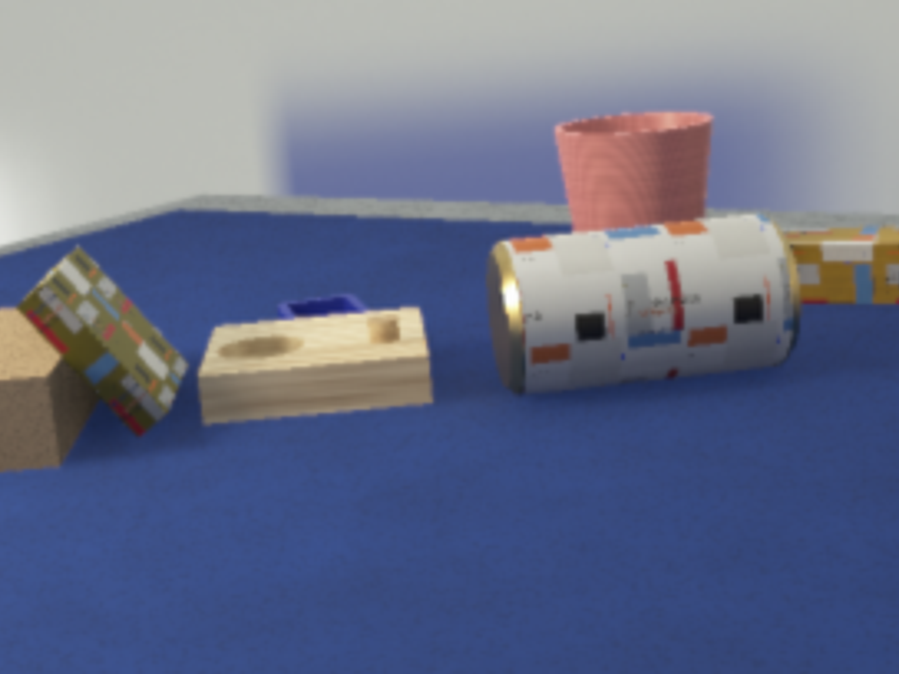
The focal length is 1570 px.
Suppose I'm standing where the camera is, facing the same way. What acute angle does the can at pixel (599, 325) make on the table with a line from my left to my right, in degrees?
8

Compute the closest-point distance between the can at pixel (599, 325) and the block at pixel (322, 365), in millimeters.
29

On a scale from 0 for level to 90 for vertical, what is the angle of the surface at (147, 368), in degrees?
54

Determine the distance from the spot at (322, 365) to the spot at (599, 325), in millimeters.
119

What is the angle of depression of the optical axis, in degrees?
14

